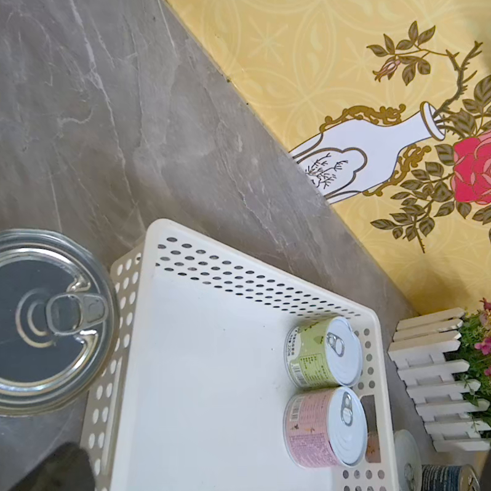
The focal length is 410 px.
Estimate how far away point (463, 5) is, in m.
0.479
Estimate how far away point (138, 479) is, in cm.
32.3
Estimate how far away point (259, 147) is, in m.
0.590
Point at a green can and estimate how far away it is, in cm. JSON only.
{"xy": [323, 361], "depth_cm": 46.1}
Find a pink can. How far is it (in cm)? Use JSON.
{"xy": [323, 415], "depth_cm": 43.6}
